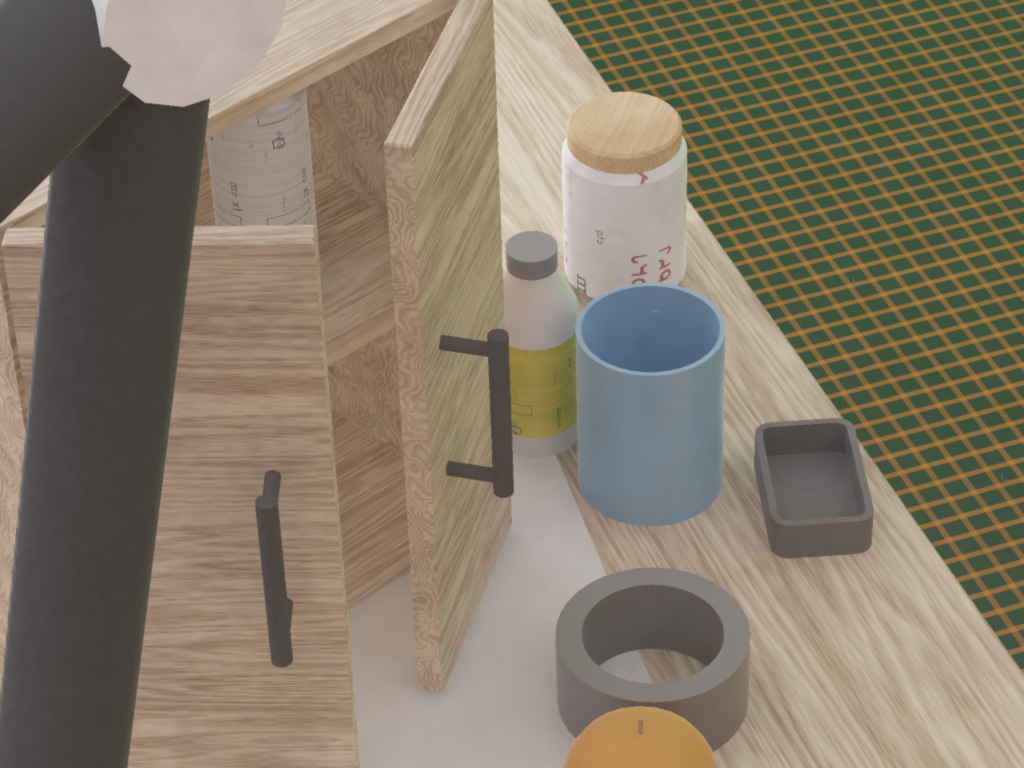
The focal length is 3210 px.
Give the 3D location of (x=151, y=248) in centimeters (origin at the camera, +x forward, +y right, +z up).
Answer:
(129.2, -14.5, 5.5)

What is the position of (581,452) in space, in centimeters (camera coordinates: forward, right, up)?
(185.2, 4.0, -4.0)

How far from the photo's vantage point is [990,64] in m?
3.82

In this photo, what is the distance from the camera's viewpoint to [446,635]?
5.675ft

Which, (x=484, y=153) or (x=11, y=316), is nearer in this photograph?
(x=11, y=316)

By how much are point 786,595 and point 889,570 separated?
62mm

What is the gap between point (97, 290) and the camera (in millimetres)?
1299

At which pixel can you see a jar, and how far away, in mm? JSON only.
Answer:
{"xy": [624, 193], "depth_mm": 1949}

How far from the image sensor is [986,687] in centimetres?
174.1

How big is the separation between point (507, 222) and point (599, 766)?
1.838ft

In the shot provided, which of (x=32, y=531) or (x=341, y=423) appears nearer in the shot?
(x=32, y=531)

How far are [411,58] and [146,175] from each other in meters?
0.43

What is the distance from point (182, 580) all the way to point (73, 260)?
0.33 metres

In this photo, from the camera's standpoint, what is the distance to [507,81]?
86.95 inches

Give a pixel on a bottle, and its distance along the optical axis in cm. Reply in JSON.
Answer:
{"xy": [540, 346], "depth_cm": 184.4}

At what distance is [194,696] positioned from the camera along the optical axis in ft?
5.39

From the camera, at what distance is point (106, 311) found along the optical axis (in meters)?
1.30

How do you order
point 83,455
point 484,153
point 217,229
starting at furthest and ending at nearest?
point 484,153 → point 217,229 → point 83,455

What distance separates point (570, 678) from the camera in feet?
5.55
